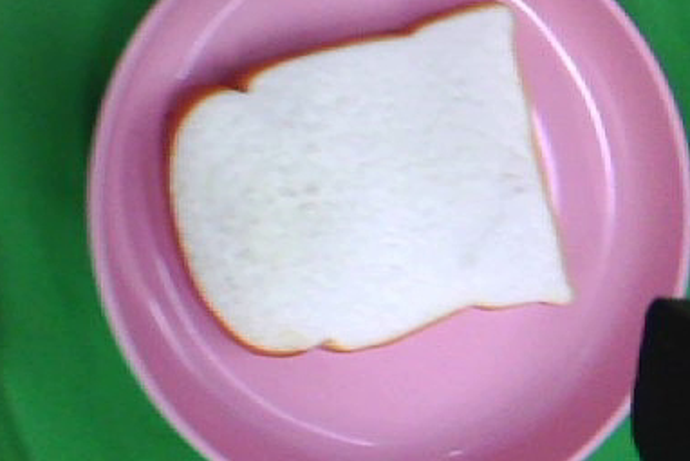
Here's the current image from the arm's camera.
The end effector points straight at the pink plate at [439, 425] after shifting 5.7 cm to the right and 14.2 cm down.
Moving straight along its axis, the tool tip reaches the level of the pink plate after 16.4 cm.
